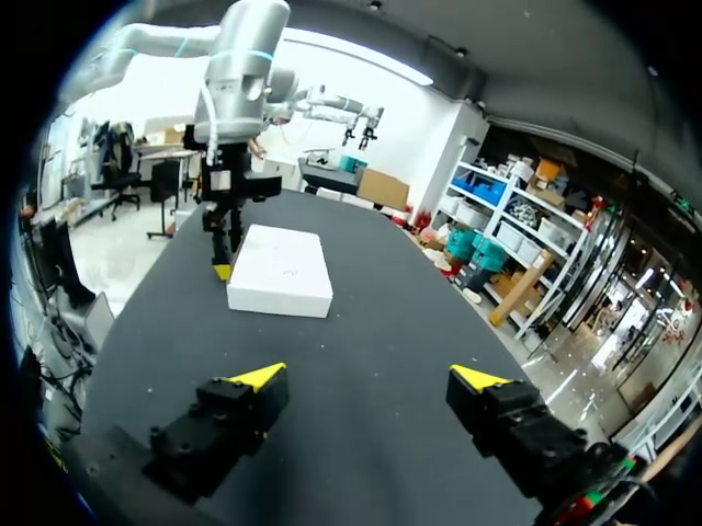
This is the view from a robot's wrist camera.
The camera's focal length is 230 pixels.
Please give distance of the black tabletop near 362,318 from the point at 471,273. Use centimeters. Roughly is fine.
Answer: about 248 centimetres
Give me the depth of the point at 354,263. Use centimeters. Roughly is fine.
Answer: about 51 centimetres
How far is the box near 282,275 from where the picture was taken in centimeters? Roughly is fine.
Answer: about 31 centimetres
Which would the camera see as farther away: the black tabletop near 362,318 or the point at 303,301?
Answer: the black tabletop near 362,318
Tell which is farther away: the point at 420,117 or the point at 363,462.
Answer: the point at 420,117
Give the depth of the point at 471,273 relative to the camera. Use centimeters. Roughly is fine.
Answer: about 251 centimetres
